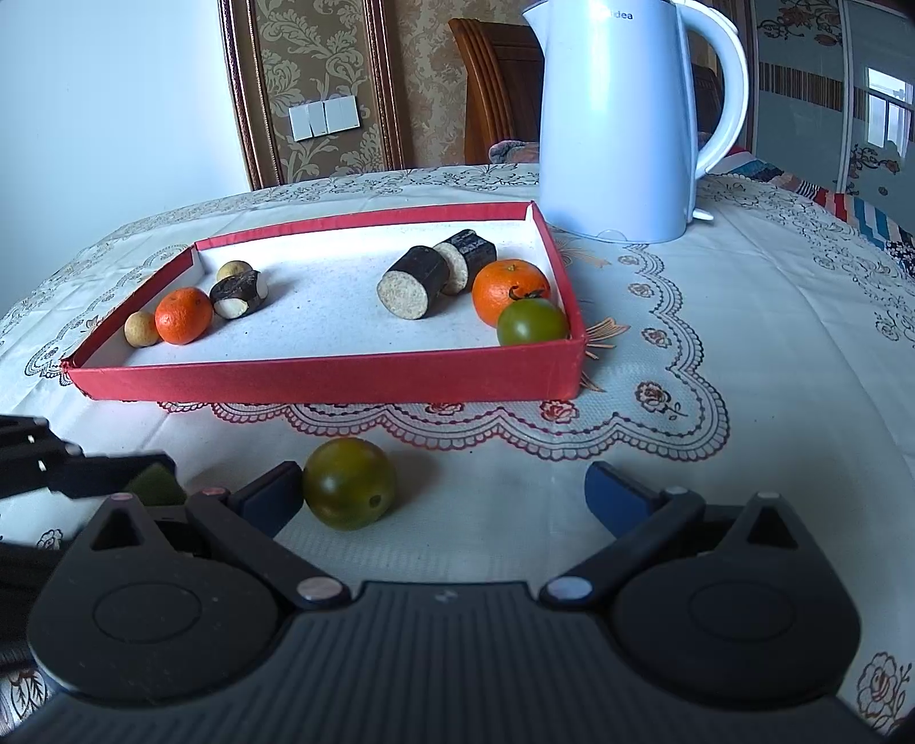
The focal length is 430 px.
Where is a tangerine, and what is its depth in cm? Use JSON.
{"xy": [509, 280], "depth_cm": 21.9}
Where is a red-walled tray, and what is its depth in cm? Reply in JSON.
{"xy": [322, 339], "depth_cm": 24.8}
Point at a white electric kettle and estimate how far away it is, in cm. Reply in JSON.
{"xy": [624, 161], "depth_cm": 30.2}
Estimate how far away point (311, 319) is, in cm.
27.0
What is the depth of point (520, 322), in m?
0.194
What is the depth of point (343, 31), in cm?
80.9
